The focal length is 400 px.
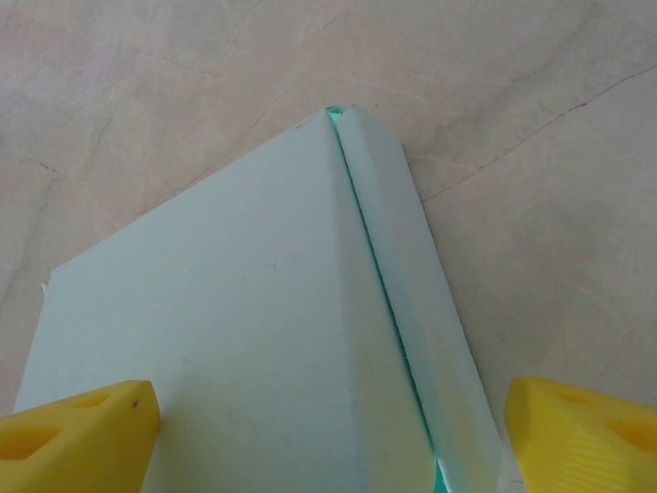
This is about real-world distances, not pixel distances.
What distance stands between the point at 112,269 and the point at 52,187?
13.8 centimetres

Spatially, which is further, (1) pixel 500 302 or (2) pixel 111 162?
(2) pixel 111 162

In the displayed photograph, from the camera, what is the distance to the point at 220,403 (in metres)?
0.095

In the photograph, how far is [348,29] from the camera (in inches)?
5.69

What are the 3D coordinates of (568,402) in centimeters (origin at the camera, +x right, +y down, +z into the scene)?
(4.7, 2.9, 7.6)

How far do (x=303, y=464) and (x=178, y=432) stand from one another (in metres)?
0.036

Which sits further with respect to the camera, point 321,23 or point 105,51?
point 105,51

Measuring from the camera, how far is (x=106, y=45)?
21.4 cm

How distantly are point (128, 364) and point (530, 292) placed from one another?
12.0cm

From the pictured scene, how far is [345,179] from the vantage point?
0.104 metres

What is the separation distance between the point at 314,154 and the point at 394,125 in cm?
4.2

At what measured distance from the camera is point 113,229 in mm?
213

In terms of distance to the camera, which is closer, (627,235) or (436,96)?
(627,235)

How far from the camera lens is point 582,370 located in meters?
0.111

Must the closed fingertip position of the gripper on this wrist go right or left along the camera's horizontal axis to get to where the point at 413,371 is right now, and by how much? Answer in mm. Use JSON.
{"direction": "right", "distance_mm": 20}

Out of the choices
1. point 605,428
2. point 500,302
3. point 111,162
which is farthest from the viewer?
point 111,162

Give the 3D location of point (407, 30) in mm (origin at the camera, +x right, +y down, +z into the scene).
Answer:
(28, -73, 134)

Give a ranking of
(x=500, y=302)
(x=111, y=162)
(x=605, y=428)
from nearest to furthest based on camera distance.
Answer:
1. (x=605, y=428)
2. (x=500, y=302)
3. (x=111, y=162)

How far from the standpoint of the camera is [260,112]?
0.164 metres

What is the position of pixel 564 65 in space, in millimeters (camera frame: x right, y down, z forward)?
(68, -51, 112)

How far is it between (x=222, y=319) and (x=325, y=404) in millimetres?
38

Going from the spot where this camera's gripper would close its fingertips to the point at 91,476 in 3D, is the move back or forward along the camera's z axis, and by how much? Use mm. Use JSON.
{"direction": "back", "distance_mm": 22}

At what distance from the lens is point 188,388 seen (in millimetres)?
102

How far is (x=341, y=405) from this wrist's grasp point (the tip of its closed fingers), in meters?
0.014

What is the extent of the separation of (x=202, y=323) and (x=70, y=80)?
204mm

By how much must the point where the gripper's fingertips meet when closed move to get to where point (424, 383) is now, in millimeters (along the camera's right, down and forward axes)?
(23, -3, 3)

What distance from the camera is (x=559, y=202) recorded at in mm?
113
